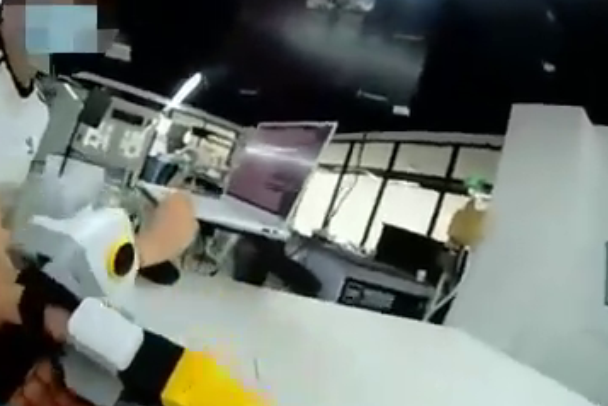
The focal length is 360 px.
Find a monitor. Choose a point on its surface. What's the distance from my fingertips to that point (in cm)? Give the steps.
Where the fingertips would meet: at (321, 404), depth ≈ 12.8 cm
Monitor: at (276, 161), depth ≈ 81.6 cm
Ahead = object depth - fingertip depth = 81.6 - 12.8 = 68.8 cm
Right of the fingertips ≈ -4.6 cm
Down from the fingertips ≈ -27.7 cm
Straight-line distance = sqrt(ahead^2 + right^2 + down^2) = sqrt(68.8^2 + (-4.6)^2 + (-27.7)^2) = 74.3 cm
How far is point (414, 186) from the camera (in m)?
4.266
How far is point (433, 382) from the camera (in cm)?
54.8
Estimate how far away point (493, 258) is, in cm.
253.4
